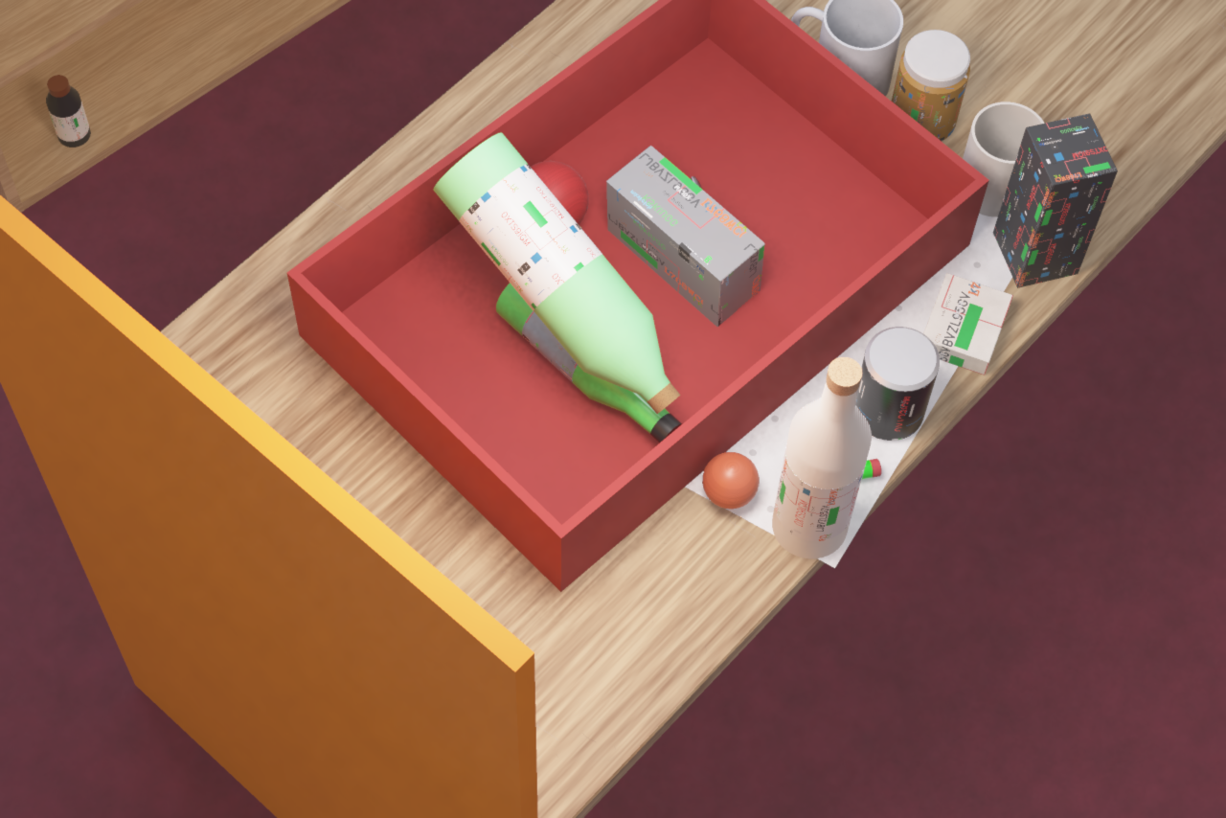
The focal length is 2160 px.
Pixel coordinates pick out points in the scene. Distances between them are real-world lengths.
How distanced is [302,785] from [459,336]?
1.825ft

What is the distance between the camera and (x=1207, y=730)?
277.1 centimetres

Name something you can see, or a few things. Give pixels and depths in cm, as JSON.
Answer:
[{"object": "bottle", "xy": [823, 466], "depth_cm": 197.1}, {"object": "ball", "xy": [731, 480], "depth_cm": 211.5}]

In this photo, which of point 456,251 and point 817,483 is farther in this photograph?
point 456,251

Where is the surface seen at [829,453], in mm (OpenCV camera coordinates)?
(197, 40, 1961)

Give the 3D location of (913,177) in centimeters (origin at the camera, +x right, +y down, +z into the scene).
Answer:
(32.1, -24.7, 230.6)

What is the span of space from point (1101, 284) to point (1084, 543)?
0.418 m

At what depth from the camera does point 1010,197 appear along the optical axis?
2.256 m

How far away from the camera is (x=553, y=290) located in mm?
2091

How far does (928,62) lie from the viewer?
90.43 inches

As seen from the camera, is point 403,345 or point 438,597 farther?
point 403,345

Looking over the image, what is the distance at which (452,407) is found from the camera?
2206mm

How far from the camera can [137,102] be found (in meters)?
3.200

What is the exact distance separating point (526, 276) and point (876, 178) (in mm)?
472

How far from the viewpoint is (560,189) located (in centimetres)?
224.5

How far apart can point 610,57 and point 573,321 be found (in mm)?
366

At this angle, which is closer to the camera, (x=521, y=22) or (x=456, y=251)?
(x=456, y=251)

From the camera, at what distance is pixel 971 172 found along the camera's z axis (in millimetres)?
2222
